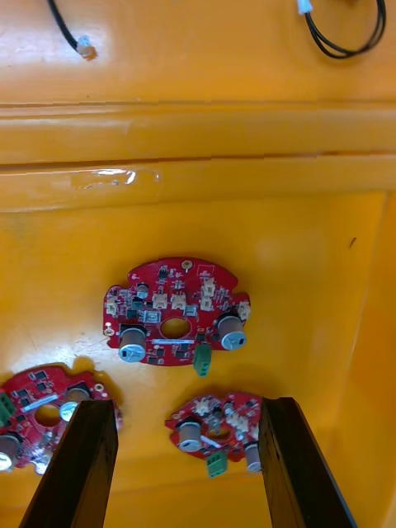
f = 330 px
The red circuit board seen at (200, 294) has a depth from the camera of 20 centimetres.
From the viewpoint of this photo, the silver cylinder seen at (231, 332) is 20 centimetres away.
In real life, the silver cylinder seen at (231, 332) is about 2 centimetres long.
